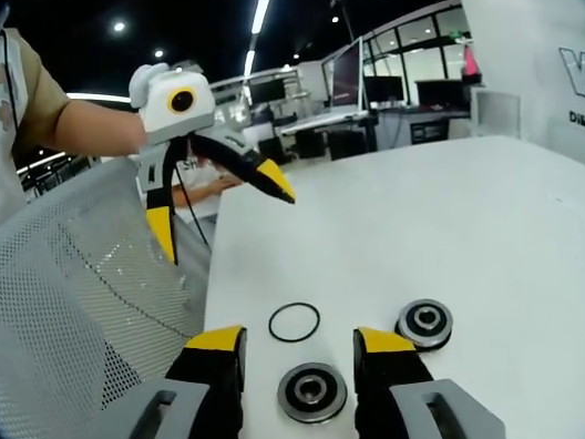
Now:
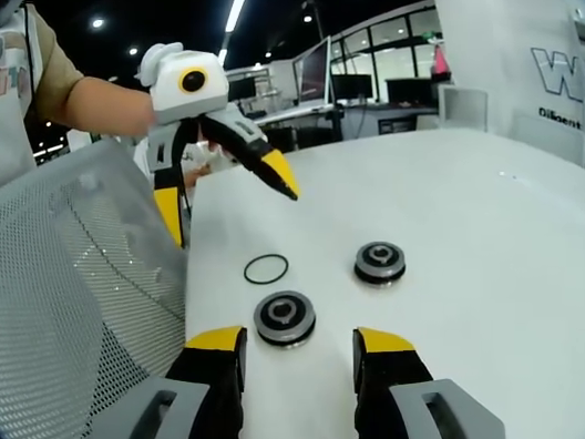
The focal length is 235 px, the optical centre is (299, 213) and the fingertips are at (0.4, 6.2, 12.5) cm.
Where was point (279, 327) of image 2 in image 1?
[306, 408]
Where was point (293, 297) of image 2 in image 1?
[322, 372]
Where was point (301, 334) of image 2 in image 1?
[331, 414]
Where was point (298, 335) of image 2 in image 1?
[327, 416]
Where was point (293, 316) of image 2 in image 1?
[322, 396]
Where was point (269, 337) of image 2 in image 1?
[296, 417]
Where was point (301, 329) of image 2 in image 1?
[332, 410]
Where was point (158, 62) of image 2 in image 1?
[147, 83]
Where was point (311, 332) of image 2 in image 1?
[341, 409]
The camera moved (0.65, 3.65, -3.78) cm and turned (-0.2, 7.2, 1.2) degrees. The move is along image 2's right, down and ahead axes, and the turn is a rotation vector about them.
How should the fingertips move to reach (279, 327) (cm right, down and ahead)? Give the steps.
Same point in image 1: (306, 408)
Lens distortion: too large to triangulate
Estimated depth ≈ 13.6 cm
Right of the camera ≈ -1.2 cm
Down from the camera ≈ 7.2 cm
From the fingertips = (right, down, depth) − fingertips = (-1.2, 7.2, 13.6) − (0.4, 6.2, 12.5) = (-1.6, 1.0, 1.1) cm
Is that point where the fingertips would close? maybe
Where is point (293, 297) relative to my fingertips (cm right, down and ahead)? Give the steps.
Same point in image 1: (322, 372)
Lens distortion: too large to triangulate
Estimated depth ≈ 15.7 cm
Right of the camera ≈ -0.5 cm
Down from the camera ≈ 5.9 cm
From the fingertips = (right, down, depth) − fingertips = (-0.5, 5.9, 15.7) − (0.4, 6.2, 12.5) = (-0.9, -0.3, 3.2) cm
Is that point where the fingertips would close? no
